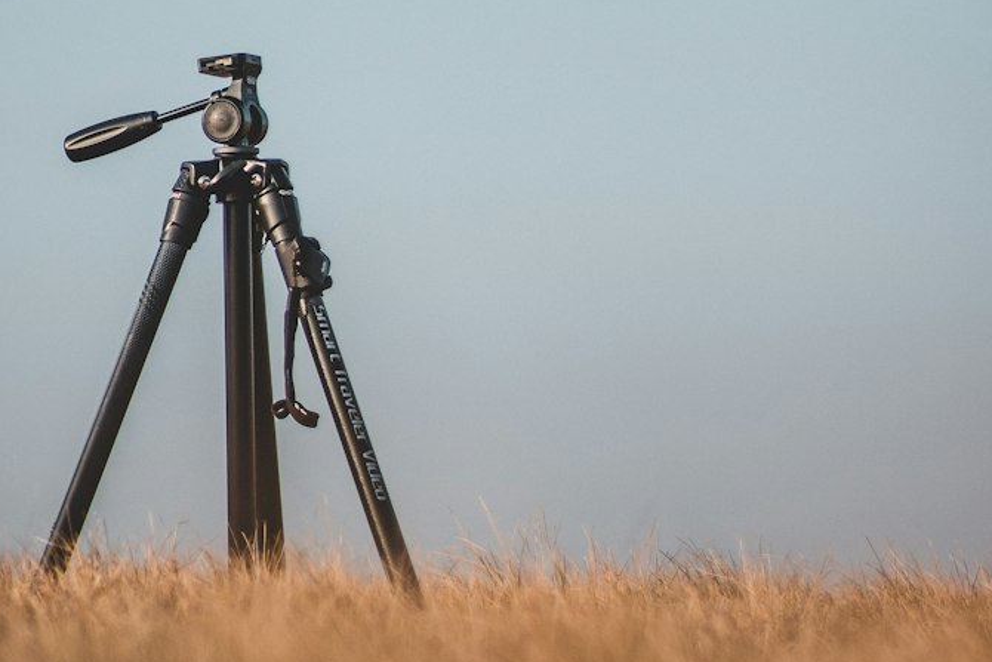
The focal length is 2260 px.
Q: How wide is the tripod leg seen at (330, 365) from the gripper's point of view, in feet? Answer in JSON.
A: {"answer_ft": 0.1}
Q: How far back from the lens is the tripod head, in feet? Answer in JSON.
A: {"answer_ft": 9.3}
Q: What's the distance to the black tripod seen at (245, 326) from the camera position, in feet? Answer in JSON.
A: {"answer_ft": 9.4}
